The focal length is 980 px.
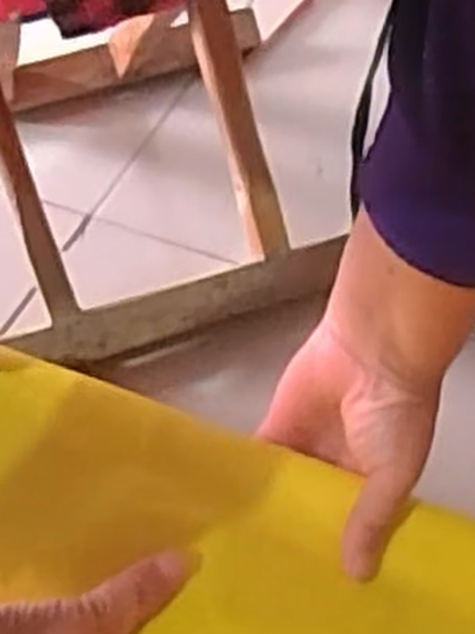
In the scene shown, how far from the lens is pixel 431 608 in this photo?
0.42 metres

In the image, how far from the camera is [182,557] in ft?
1.39

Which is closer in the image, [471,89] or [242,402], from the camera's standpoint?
[471,89]

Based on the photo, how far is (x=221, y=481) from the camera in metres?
0.46

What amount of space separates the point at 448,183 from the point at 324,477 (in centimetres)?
17.9

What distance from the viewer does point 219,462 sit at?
47.0 cm

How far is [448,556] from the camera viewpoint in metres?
0.44

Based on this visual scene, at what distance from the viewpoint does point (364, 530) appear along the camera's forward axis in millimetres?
432

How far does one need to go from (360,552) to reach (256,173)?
26.9 centimetres

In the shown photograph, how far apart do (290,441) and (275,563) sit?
0.08 meters

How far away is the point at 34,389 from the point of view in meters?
0.50

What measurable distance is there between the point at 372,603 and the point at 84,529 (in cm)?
13.2

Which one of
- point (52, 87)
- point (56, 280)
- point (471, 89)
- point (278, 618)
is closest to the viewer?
point (471, 89)

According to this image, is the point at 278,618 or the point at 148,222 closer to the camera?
the point at 278,618

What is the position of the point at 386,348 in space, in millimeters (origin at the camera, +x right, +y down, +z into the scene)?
(65, 14, 429)

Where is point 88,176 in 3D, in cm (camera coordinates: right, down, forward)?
(-10.8, -9.9, 73.5)

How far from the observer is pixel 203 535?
17.09 inches

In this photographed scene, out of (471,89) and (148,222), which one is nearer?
(471,89)

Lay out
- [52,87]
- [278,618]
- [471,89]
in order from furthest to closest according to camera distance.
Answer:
[52,87]
[278,618]
[471,89]

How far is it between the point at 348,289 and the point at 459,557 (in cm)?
13.3

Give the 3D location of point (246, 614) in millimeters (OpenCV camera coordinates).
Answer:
(4, 129, 411)

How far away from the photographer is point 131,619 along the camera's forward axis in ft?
1.29

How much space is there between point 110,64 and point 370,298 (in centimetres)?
42.7
